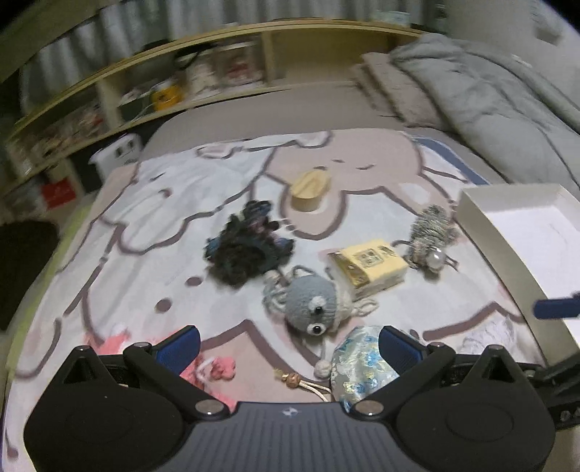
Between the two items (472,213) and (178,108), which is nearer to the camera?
(472,213)

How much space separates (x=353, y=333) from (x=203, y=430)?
0.18m

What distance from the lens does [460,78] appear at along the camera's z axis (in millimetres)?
523

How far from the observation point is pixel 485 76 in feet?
1.70

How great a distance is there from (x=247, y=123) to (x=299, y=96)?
303 millimetres

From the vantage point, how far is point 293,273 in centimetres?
26.8

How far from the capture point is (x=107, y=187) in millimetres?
475

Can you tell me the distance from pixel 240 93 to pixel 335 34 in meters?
0.58

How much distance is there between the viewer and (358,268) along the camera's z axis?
26.5 centimetres

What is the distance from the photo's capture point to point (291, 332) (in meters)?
0.24

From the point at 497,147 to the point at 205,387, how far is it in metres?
0.72

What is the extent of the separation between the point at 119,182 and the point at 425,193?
0.60m

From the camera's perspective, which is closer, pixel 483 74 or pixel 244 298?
pixel 244 298

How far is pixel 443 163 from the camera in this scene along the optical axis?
0.44m

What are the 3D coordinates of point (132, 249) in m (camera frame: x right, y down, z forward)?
(-0.222, -0.022, 0.336)

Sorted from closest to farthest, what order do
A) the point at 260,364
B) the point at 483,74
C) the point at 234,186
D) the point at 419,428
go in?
the point at 419,428
the point at 260,364
the point at 234,186
the point at 483,74

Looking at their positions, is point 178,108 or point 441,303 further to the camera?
point 178,108

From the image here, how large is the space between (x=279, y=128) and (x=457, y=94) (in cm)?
51.3

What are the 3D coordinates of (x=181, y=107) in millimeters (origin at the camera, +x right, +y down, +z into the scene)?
(-446, -647, 911)

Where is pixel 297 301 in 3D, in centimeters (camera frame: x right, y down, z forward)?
(0.6, 3.1, 22.2)

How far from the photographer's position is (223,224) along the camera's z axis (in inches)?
14.34

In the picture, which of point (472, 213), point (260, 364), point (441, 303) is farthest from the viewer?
point (472, 213)

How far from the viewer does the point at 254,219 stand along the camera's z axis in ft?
0.85
